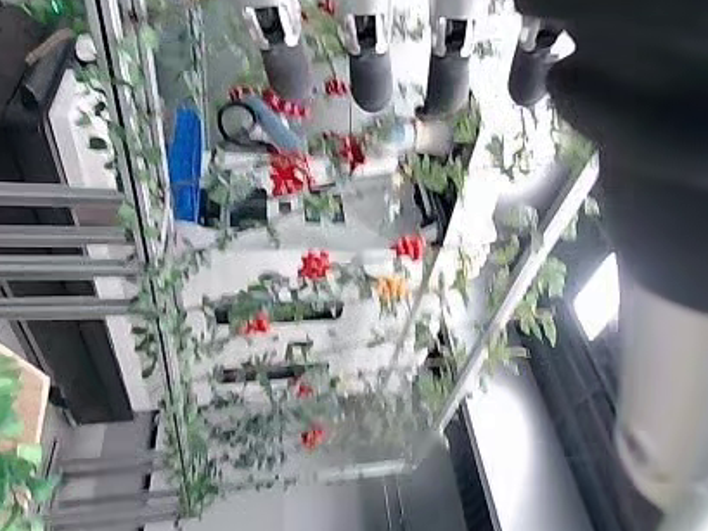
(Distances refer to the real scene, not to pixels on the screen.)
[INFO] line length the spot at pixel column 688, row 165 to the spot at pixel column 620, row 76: 15 mm
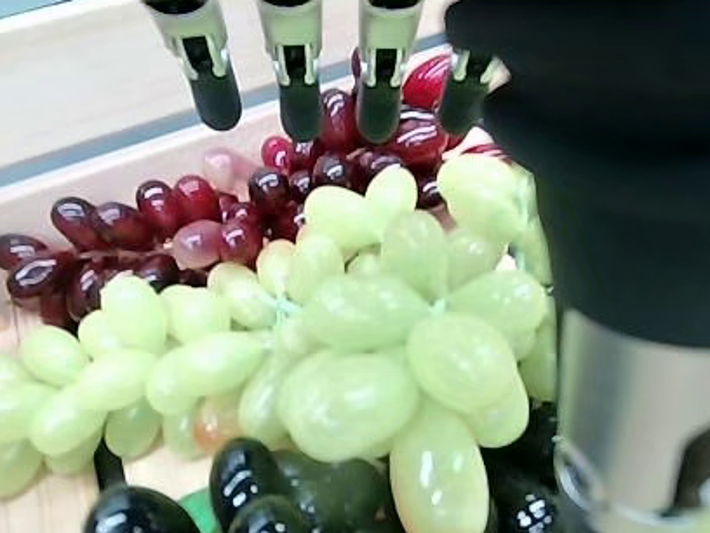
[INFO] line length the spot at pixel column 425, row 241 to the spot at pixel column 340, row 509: 74 mm
